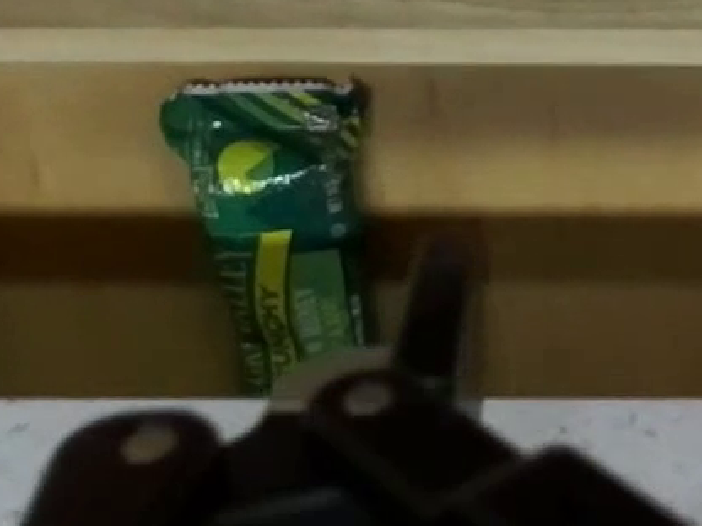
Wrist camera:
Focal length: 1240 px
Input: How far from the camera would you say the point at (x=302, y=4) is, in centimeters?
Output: 20.8 cm.
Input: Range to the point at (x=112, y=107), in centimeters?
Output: 32.8 cm.
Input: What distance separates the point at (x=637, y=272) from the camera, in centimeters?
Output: 32.5 cm.
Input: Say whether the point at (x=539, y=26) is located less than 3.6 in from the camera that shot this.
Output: No.
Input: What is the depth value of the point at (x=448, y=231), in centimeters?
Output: 33.1 cm.
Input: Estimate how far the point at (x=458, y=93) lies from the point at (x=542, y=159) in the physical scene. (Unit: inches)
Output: 1.1 in.
